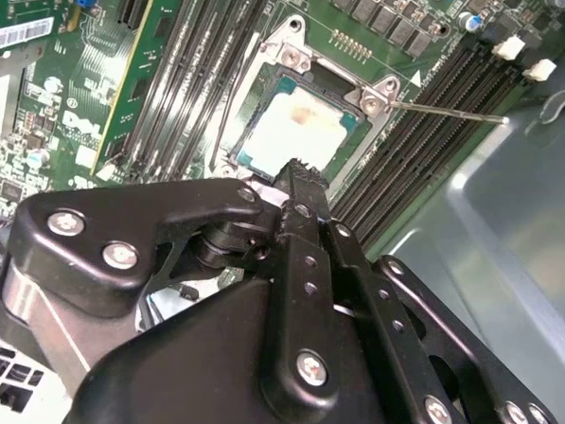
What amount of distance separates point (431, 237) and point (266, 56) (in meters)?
0.133

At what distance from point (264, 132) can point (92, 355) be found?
0.149m

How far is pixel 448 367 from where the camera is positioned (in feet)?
0.327

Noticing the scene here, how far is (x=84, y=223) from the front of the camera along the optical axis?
70 mm

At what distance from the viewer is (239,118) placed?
7.69 inches

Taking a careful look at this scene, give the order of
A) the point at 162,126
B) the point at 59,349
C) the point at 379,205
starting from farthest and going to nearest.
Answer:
the point at 379,205 → the point at 162,126 → the point at 59,349

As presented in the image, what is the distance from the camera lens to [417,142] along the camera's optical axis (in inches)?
7.98

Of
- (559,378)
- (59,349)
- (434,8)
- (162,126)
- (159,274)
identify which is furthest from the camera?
(162,126)

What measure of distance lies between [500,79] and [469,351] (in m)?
0.145

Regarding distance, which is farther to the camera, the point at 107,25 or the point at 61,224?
the point at 107,25

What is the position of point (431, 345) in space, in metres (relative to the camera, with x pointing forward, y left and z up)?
(0.103, -0.040, -0.036)

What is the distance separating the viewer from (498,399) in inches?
3.29

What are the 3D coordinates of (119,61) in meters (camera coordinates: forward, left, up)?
(0.179, 0.080, 0.073)

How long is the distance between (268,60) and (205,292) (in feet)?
0.541

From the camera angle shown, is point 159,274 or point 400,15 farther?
point 400,15

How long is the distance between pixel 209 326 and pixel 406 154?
169 mm

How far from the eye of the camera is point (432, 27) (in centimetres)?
17.3

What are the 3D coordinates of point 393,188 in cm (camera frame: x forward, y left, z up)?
(21.9, -6.4, 1.3)

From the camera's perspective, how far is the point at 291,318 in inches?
2.78

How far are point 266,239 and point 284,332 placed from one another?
0.153 ft

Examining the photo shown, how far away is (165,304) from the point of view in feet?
0.955

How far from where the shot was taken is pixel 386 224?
0.769 feet

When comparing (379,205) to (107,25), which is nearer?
(107,25)
